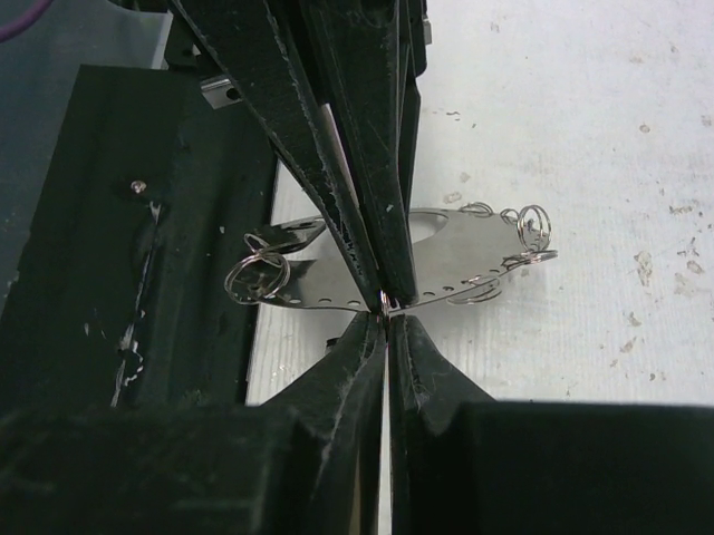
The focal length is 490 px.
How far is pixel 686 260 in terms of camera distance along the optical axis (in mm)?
280

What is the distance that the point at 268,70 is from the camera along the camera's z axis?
11.1 centimetres

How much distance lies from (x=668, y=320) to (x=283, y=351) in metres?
0.222

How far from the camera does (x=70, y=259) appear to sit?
288mm

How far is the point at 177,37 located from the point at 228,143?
0.092m

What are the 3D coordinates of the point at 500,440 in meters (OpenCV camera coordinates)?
(0.010, 0.012, 0.032)

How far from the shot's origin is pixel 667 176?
0.980 feet

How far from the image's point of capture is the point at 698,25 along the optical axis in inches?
13.38

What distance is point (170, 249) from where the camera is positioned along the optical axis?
0.289 m

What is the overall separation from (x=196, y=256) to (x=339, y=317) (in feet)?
0.295

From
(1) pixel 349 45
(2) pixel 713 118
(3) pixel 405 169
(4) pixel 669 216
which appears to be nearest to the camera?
(1) pixel 349 45

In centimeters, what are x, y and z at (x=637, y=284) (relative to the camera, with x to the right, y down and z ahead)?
(16.7, 1.0, 27.6)

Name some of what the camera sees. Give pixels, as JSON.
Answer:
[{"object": "perforated keyring", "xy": [462, 265]}]

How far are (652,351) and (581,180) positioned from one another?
113 millimetres

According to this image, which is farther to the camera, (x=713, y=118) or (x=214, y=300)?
(x=713, y=118)

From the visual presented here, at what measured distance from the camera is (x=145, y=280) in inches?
11.12

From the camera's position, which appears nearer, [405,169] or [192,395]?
[405,169]

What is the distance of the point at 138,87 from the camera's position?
0.324m
